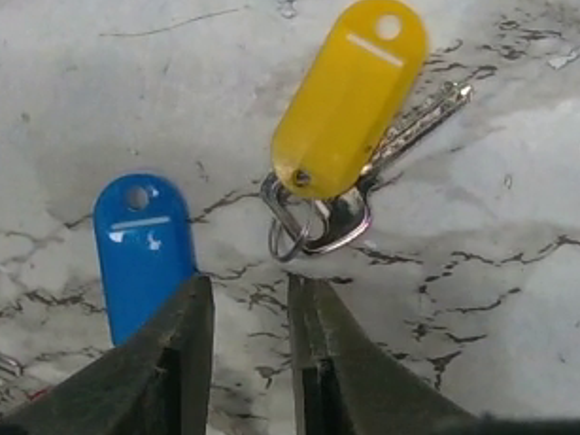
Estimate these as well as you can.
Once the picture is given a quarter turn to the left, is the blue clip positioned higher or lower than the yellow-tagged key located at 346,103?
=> lower
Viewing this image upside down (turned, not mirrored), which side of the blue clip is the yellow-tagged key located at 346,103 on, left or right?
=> left
